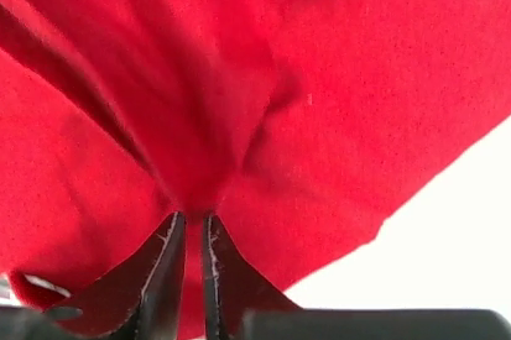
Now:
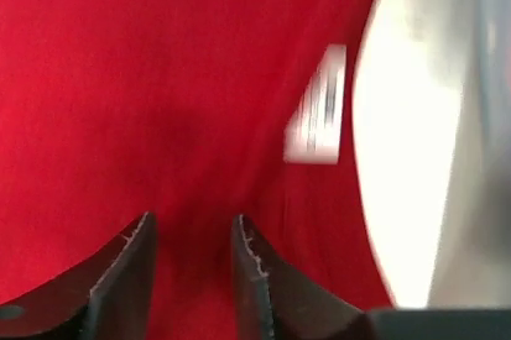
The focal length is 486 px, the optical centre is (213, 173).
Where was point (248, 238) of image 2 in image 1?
on the gripper
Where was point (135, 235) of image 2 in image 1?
on the gripper
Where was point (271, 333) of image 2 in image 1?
on the gripper
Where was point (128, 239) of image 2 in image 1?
on the gripper
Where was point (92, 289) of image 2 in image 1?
on the gripper
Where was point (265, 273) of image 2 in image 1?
on the gripper
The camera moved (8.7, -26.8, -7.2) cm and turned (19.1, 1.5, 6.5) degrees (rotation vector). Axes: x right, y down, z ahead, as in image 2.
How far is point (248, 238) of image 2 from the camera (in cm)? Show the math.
Same point in image 1: it moves with the camera, so can't triangulate
Estimated depth ≈ 12.2 cm
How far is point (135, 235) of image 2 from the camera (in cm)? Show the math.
Same point in image 1: it moves with the camera, so can't triangulate
Estimated depth ≈ 12.2 cm
